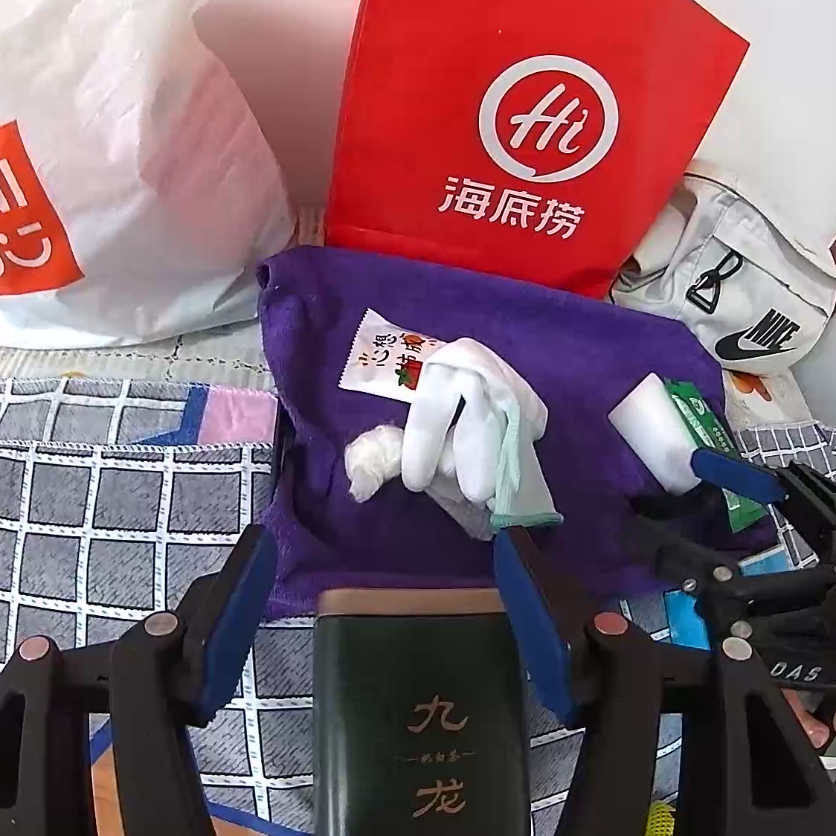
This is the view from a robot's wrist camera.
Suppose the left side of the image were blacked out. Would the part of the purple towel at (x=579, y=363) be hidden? no
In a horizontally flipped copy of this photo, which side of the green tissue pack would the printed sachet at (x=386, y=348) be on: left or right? right
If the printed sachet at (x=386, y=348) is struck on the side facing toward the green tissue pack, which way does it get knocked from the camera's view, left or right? left
